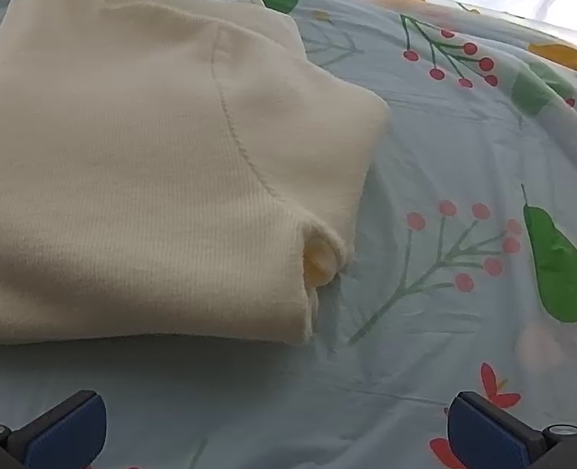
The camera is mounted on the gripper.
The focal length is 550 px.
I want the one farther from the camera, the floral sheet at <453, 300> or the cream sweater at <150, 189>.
The floral sheet
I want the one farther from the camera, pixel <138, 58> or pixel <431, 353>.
Pixel <138, 58>
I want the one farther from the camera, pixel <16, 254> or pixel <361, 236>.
Pixel <361, 236>
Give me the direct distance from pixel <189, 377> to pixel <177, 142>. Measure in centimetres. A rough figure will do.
~12cm
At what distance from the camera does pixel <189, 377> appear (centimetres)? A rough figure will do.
~26cm
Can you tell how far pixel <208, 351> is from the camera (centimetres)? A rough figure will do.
~26cm
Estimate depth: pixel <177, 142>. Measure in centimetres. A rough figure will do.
~27cm
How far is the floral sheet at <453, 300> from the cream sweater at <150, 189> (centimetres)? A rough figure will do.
~17cm
